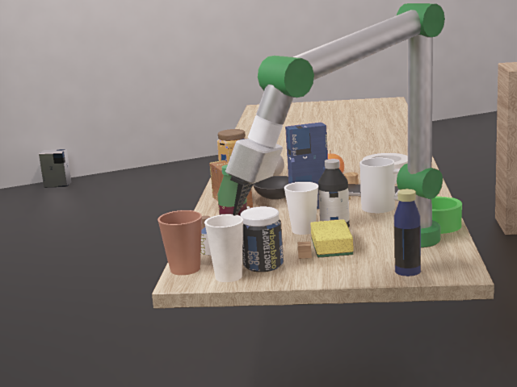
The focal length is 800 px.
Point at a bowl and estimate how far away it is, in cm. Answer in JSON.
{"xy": [272, 184], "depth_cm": 194.4}
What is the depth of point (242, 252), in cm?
148.1
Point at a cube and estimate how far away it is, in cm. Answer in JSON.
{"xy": [304, 250], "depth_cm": 151.5}
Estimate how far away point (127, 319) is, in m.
2.799
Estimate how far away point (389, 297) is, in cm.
137.8
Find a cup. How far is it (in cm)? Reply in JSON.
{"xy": [225, 246], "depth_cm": 140.9}
